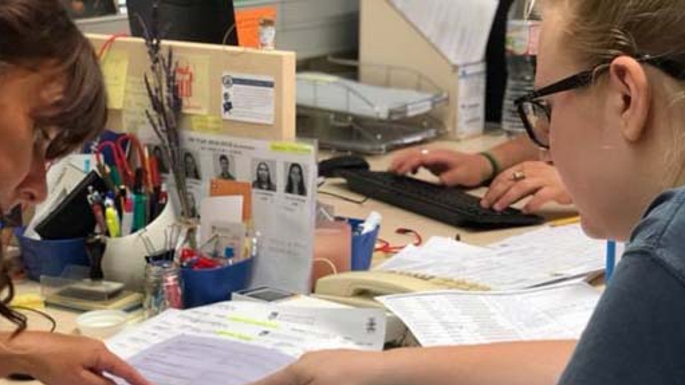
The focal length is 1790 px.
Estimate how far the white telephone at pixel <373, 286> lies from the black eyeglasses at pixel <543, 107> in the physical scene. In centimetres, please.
59.7
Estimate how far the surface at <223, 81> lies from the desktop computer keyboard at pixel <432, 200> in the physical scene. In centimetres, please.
54.6
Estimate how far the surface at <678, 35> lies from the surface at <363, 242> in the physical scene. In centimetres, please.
90.9
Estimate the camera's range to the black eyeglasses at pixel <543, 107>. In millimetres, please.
1697
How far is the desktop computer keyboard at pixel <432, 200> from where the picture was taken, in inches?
110.0
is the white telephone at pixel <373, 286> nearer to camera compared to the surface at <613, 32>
No.
